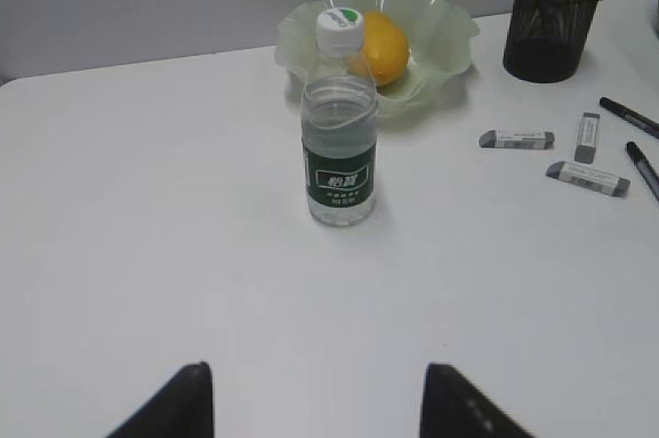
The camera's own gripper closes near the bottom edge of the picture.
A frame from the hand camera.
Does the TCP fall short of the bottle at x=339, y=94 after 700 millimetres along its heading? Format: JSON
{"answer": false}
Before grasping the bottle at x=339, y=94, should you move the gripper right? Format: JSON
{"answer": true}
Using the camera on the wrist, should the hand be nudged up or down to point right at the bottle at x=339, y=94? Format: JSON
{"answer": "up"}
